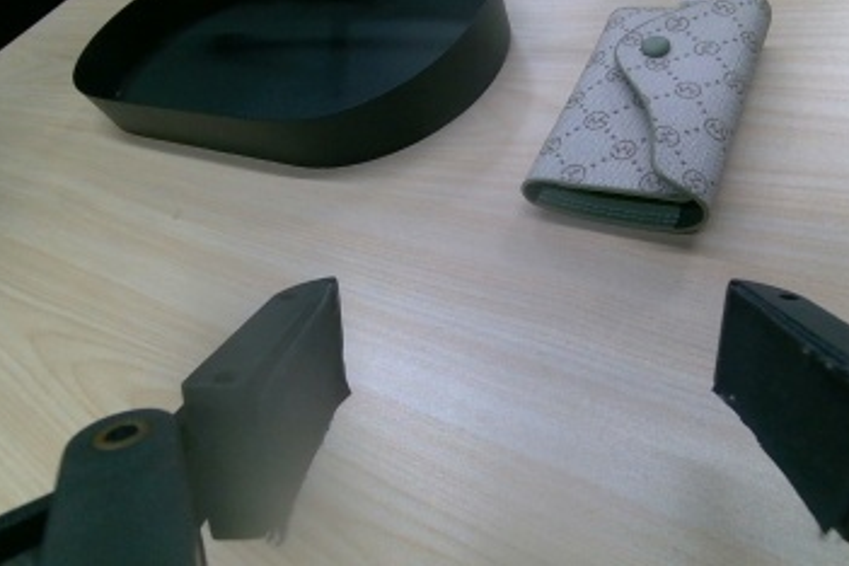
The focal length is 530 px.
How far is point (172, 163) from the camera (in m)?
0.289
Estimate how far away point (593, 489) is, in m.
0.140
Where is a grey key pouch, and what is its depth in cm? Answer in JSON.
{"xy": [632, 160], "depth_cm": 17.3}
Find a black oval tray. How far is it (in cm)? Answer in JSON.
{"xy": [310, 76], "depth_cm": 29.7}
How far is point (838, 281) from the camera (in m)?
0.153
